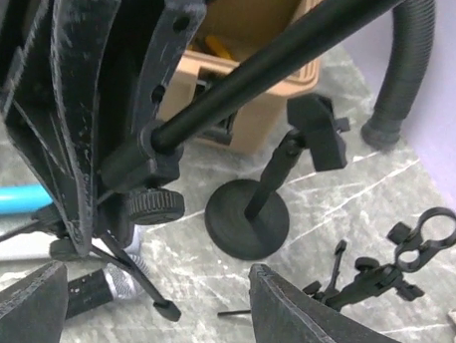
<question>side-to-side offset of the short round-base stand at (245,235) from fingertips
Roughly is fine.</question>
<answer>10 cm to the right</answer>
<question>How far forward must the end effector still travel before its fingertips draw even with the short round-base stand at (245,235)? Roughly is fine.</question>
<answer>25 cm</answer>
